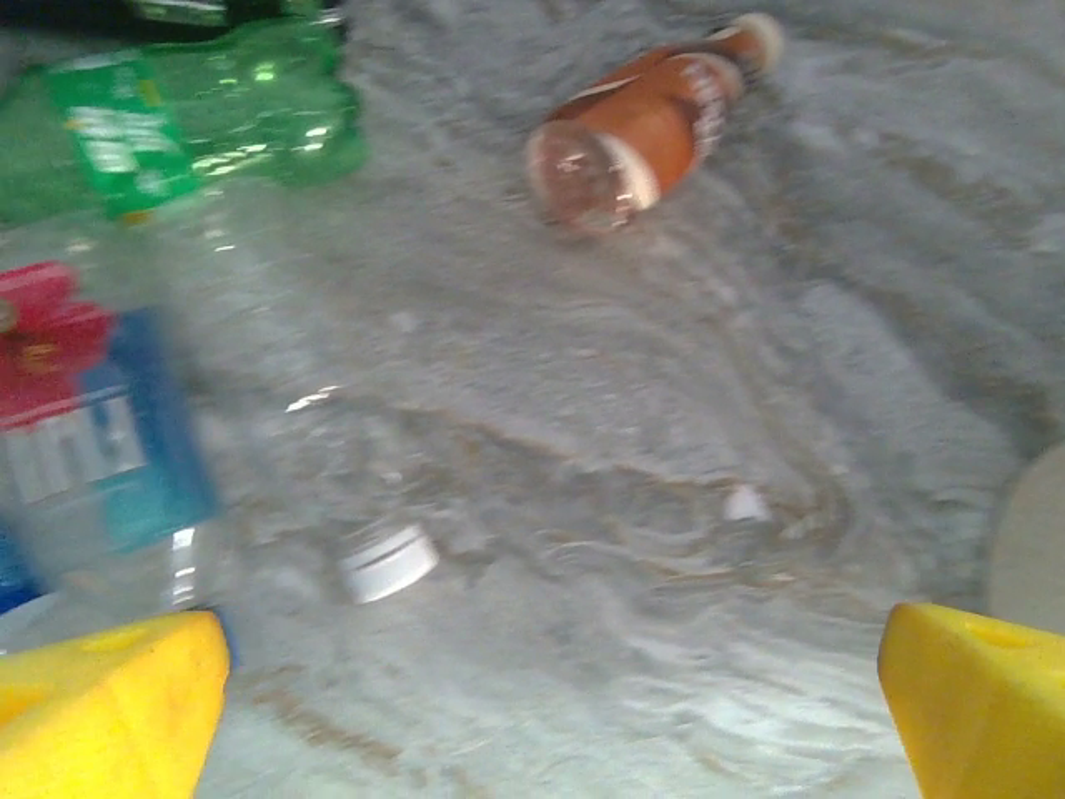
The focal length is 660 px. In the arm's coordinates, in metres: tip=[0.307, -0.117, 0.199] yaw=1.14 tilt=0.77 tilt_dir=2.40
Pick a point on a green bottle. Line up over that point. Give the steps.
Green bottle: at (123, 132)
Going straight down, the gripper lands at: (423, 609)
Gap right in the image ≈ -0.113 m
Gap up in the image ≈ 0.155 m
Image right, in the arm's axes = (cos(yaw), sin(yaw)) = (cos(1.14), sin(1.14)) = (0.418, 0.909)
Image up, in the arm's axes = (-sin(yaw), cos(yaw)) = (-0.909, 0.418)
Move = gap right × image right + gap up × image up = -0.113 × (0.418, 0.909) + 0.155 × (-0.909, 0.418) = (-0.188, -0.038) m
New position = tip + move = (0.307, -0.117) + (-0.188, -0.038) = (0.119, -0.155) m
Length of the move = √((-0.188)² + (-0.038)²) = 0.192 m
Lined up already (within 0.02 m)? 0.192 ≥ 0.02, so no
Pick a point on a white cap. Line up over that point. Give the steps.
White cap: at (393, 556)
Going straight down, the gripper lands at: (423, 609)
Gap right in the image ≈ -0.015 m
Gap up in the image ≈ 0.020 m
Image right, in the arm's axes = (cos(yaw), sin(yaw)) = (cos(1.14), sin(1.14)) = (0.418, 0.909)
Image up, in the arm's axes = (-sin(yaw), cos(yaw)) = (-0.909, 0.418)
Move = gap right × image right + gap up × image up = -0.015 × (0.418, 0.909) + 0.020 × (-0.909, 0.418) = (-0.024, -0.005) m
New position = tip + move = (0.307, -0.117) + (-0.024, -0.005) = (0.283, -0.122) m
Length of the move = √((-0.024)² + (-0.005)²) = 0.025 m
Lined up already (within 0.02 m)? 0.025 ≥ 0.02, so no
